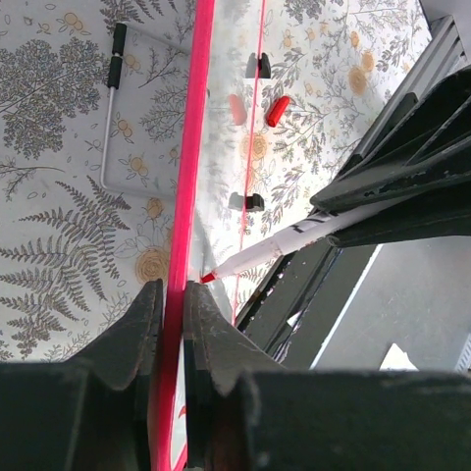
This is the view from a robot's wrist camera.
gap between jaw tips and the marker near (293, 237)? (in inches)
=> 2.0 in from the fingertips.
